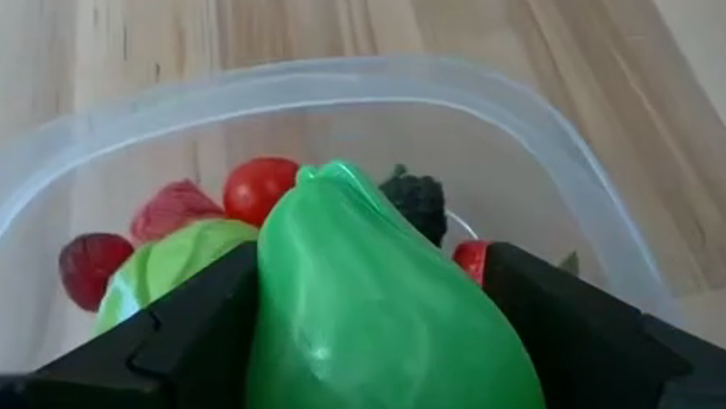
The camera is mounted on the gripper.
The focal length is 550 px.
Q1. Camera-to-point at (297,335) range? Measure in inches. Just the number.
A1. 3.0

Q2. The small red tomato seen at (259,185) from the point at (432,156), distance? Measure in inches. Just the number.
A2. 2.3

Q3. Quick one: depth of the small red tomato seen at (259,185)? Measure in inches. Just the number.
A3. 6.3

